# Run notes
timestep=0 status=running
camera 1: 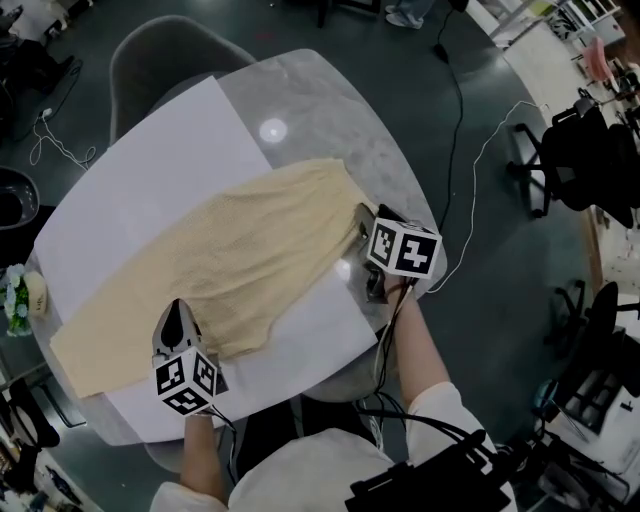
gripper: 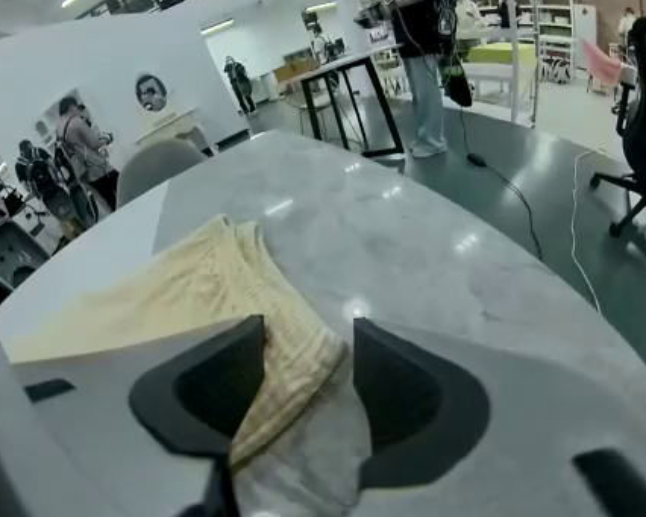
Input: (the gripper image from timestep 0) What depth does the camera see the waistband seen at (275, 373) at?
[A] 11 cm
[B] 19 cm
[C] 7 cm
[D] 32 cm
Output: A
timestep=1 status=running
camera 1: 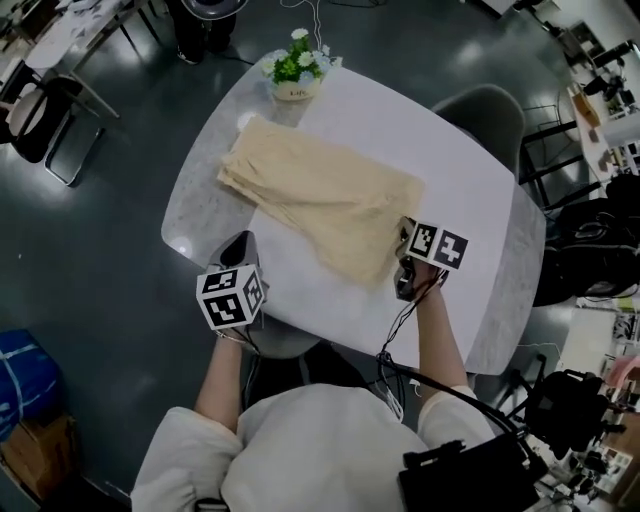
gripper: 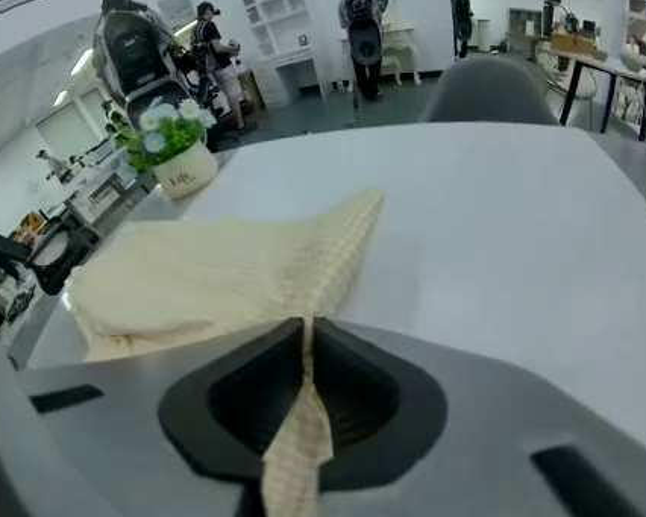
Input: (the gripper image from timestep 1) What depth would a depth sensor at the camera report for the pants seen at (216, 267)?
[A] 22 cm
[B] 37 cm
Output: A
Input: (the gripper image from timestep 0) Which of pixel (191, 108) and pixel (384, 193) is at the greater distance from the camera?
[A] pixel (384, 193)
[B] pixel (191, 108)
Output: B
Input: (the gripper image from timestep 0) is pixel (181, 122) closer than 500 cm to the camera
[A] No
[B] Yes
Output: B
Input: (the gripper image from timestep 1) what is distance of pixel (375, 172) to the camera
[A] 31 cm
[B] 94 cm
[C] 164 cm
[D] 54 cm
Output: A
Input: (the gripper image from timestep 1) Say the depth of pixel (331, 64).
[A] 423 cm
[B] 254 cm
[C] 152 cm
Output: B
